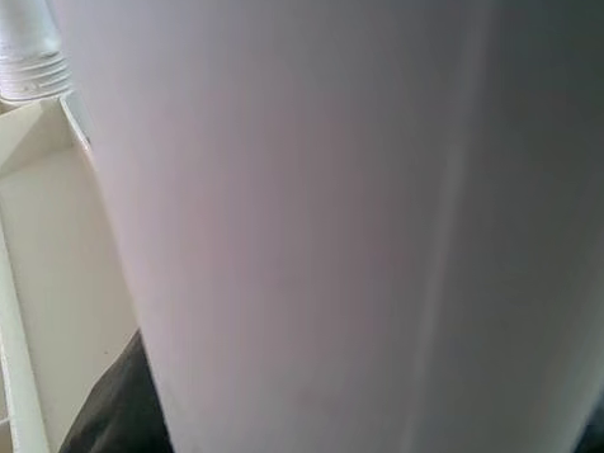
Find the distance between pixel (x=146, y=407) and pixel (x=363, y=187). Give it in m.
0.040

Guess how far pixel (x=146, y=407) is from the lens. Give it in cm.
6.2

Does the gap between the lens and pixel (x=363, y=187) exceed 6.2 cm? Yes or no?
no

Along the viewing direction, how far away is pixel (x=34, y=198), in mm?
277

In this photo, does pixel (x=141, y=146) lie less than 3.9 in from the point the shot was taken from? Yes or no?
yes

